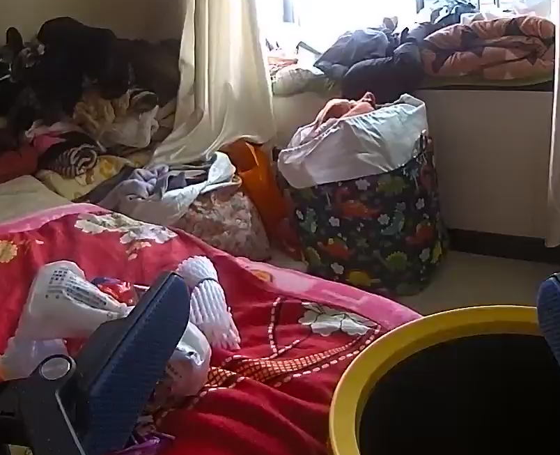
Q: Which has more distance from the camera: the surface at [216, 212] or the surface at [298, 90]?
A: surface at [298, 90]
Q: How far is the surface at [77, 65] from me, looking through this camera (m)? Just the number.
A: 1.67
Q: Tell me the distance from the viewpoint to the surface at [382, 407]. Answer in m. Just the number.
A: 0.32
